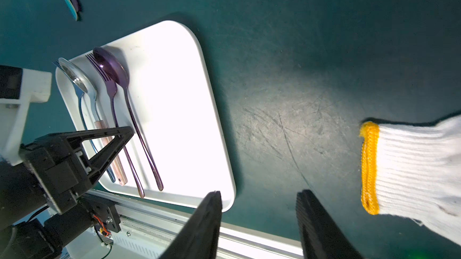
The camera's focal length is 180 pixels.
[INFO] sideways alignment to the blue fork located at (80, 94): Left: 298 mm.
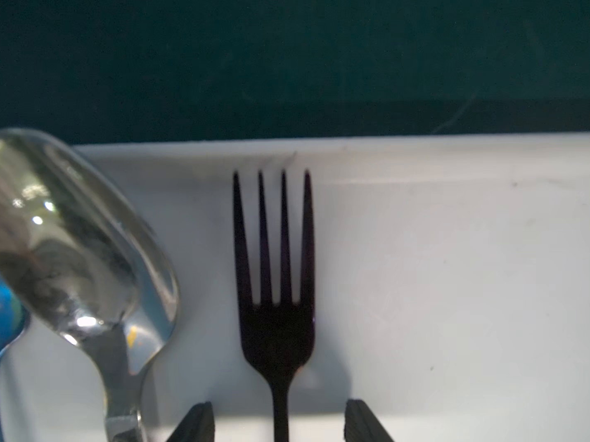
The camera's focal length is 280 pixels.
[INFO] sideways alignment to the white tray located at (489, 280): Right: 67 mm.
